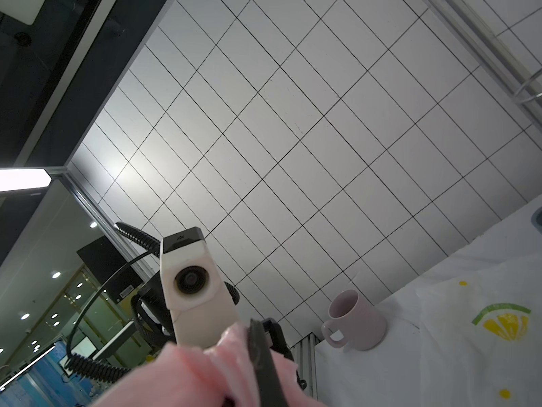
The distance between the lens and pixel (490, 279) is 45.3 centimetres.
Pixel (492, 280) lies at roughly 44.8 centimetres from the camera.
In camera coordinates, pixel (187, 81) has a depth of 61.7 centimetres.
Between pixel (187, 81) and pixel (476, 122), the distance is 73.1 centimetres.
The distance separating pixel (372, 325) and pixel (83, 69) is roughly 225.5 centimetres.
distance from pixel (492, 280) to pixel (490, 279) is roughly 0.4 centimetres
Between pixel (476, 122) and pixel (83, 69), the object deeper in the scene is pixel (83, 69).
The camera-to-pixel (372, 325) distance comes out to 53.4 centimetres.
